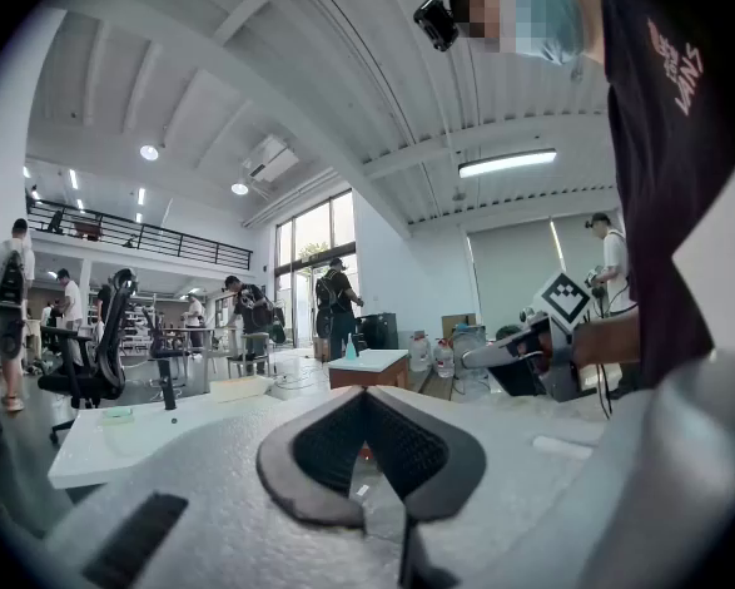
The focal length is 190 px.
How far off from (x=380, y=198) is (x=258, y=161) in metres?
4.072

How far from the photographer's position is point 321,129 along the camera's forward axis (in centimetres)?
132.2

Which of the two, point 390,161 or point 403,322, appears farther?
point 403,322

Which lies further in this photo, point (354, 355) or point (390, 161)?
point (390, 161)

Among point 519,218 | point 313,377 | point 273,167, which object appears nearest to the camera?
point 313,377

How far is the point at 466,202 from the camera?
3.057 meters

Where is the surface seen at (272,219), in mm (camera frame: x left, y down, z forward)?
(3515, -2764, 6284)

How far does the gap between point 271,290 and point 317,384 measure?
4781mm

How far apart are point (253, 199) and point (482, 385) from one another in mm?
8522

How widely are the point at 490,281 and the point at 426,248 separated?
4.596ft

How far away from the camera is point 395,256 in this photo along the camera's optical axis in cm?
401.2

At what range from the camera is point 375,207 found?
266.3cm

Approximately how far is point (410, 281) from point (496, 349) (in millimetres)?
3689

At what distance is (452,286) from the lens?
11.281 feet

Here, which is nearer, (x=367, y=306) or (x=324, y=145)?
(x=324, y=145)

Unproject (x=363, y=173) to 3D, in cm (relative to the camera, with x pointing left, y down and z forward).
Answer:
(4.1, -144.9, 203.6)

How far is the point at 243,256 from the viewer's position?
20.737 ft

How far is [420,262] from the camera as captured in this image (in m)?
3.763

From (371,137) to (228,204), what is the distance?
657.2cm

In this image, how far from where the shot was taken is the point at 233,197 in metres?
5.643

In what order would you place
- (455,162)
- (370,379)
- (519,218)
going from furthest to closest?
(519,218)
(455,162)
(370,379)

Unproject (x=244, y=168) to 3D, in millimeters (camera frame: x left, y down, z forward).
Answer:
(3861, -3983, 4668)

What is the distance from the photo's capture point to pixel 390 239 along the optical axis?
409.5 centimetres
